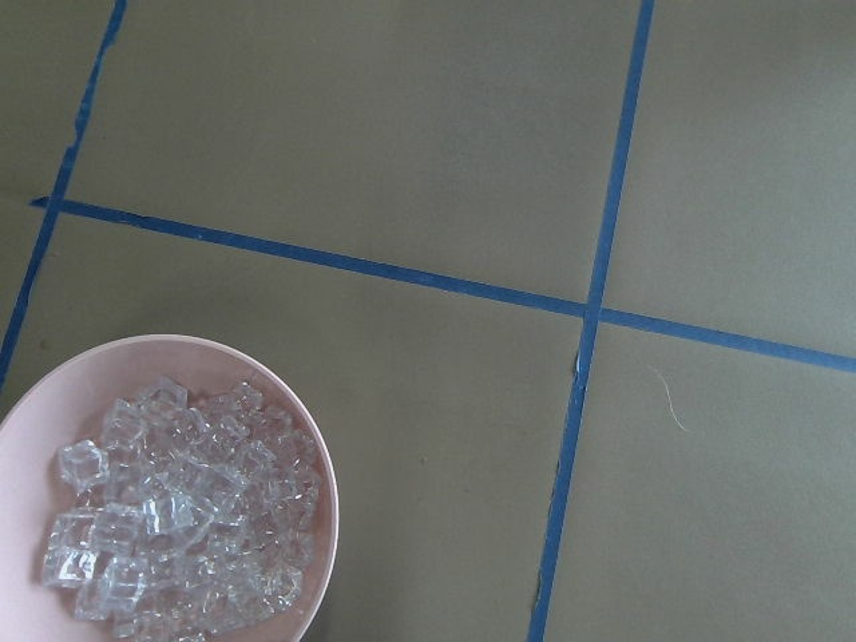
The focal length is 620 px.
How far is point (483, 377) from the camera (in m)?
0.435
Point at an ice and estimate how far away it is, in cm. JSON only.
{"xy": [82, 460], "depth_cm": 38.7}
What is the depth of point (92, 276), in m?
0.451
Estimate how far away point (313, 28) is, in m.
0.480
